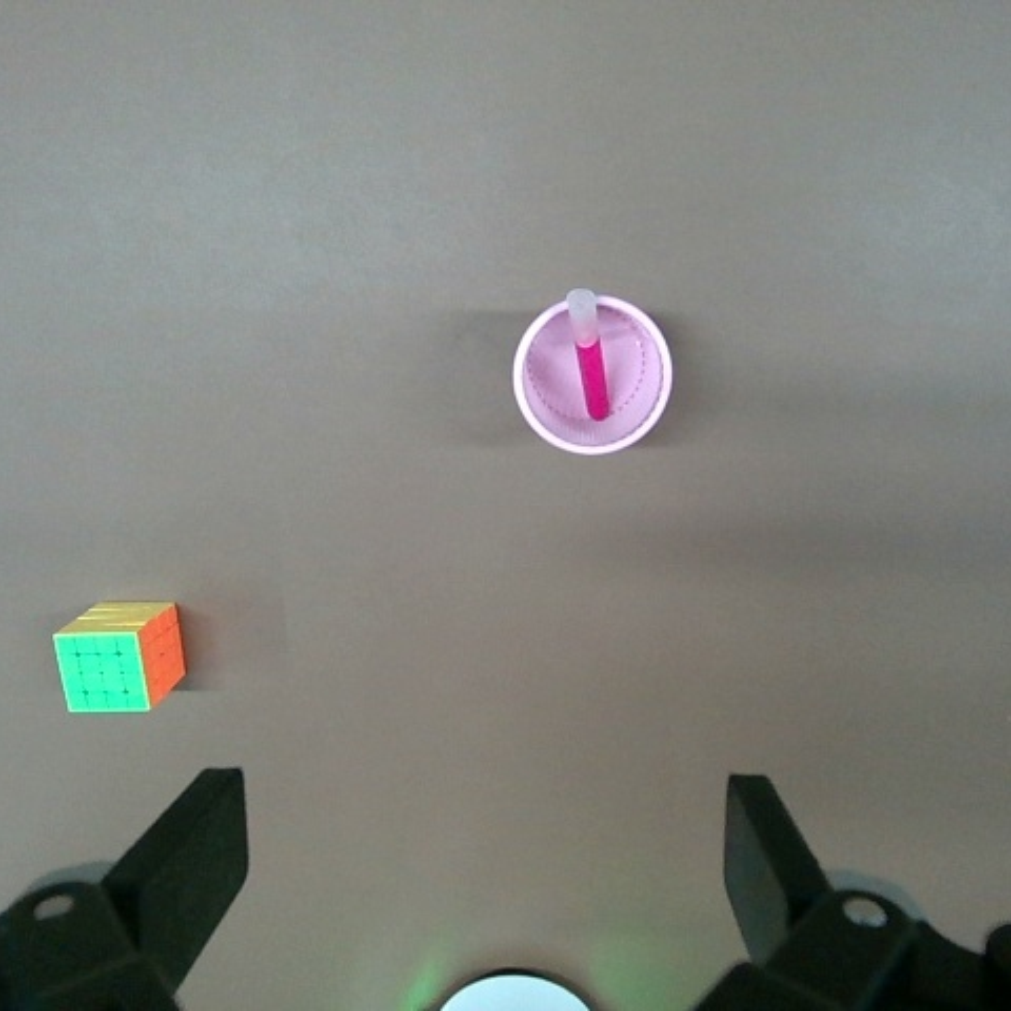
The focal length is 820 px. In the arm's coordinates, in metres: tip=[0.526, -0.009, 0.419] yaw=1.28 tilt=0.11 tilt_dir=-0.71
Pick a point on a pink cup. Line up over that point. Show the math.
Pink cup: pixel (546, 380)
Going straight down, the gripper lands at: (548, 491)
Gap right in the image: about 0.001 m
Gap up in the image: about 0.077 m
Image right, in the arm's axes = (cos(yaw), sin(yaw)) = (cos(1.28), sin(1.28)) = (0.287, 0.958)
Image up, in the arm's axes = (-sin(yaw), cos(yaw)) = (-0.958, 0.287)
Move = gap right * image right + gap up * image up = 0.001 * (0.287, 0.958) + 0.077 * (-0.958, 0.287) = (-0.073, 0.023) m
Target = tip + move = (0.526, -0.009) + (-0.073, 0.023) = (0.453, 0.014) m
Distance to move = sqrt((-0.073)^2 + 0.023^2) = 0.077 m
Lined up before moving (within 0.02 m)? 0.077 >= 0.02, so no
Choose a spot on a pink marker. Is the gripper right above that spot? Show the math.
Pink marker: pixel (580, 300)
Going straight down, the gripper lands at: (548, 491)
Gap right in the image: about 0.023 m
Gap up in the image: about 0.123 m
Image right, in the arm's axes = (cos(yaw), sin(yaw)) = (cos(1.28), sin(1.28)) = (0.287, 0.958)
Image up, in the arm's axes = (-sin(yaw), cos(yaw)) = (-0.958, 0.287)
Move = gap right * image right + gap up * image up = 0.023 * (0.287, 0.958) + 0.123 * (-0.958, 0.287) = (-0.111, 0.057) m
Target = tip + move = (0.526, -0.009) + (-0.111, 0.057) = (0.415, 0.048) m
Distance to move = sqrt((-0.111)^2 + 0.057^2) = 0.125 m
Lined up (within 0.02 m)? 0.125 >= 0.02, so no
